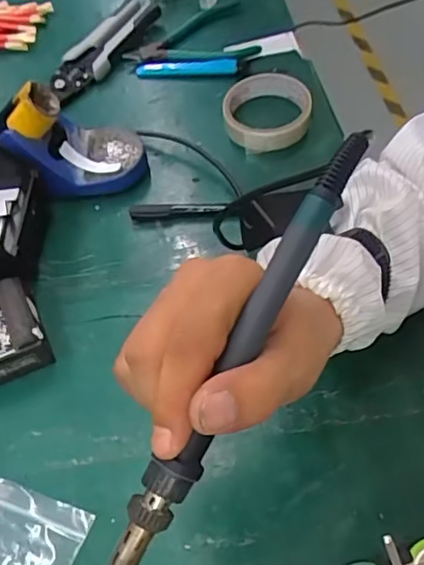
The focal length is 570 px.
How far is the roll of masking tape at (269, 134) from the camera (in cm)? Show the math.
Opposite edges: (222, 111), (312, 111)
Physical size ≈ 9.2 cm
Size in pixels = 312 - 222 = 90 px
Depth = focal length × physical size / size in pixels = 570 × 9.2 / 90 = 58.3 cm
